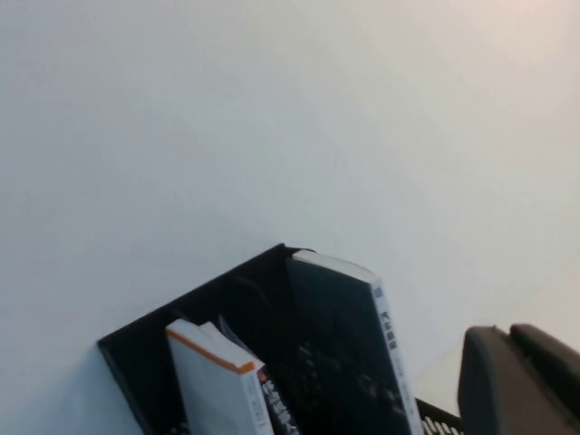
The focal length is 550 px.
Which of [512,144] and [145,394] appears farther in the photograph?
[512,144]

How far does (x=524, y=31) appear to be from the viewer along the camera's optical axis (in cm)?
86.5

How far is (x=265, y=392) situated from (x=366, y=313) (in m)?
0.12

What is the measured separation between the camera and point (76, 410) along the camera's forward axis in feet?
1.85

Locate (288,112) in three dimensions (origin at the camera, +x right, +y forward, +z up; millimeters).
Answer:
(2, 667, 137)

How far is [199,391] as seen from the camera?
50.5cm

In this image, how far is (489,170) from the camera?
85.1 centimetres

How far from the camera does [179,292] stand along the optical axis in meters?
0.61

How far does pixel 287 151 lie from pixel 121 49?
0.22m

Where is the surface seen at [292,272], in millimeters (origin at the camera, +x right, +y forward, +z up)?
(6, 610, -53)

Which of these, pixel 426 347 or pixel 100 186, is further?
pixel 426 347

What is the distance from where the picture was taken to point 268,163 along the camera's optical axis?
657mm

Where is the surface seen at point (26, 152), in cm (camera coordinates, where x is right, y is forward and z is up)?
(-25.0, 53.1, 7.0)

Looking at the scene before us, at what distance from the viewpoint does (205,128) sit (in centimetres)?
61.4

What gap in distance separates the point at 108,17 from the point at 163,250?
0.24 m

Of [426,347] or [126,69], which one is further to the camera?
[426,347]

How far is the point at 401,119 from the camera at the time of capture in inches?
29.79

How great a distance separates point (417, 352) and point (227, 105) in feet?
1.49

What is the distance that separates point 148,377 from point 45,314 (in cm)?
12.4

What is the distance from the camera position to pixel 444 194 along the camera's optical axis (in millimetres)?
811

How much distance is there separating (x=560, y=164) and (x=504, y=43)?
0.765 ft
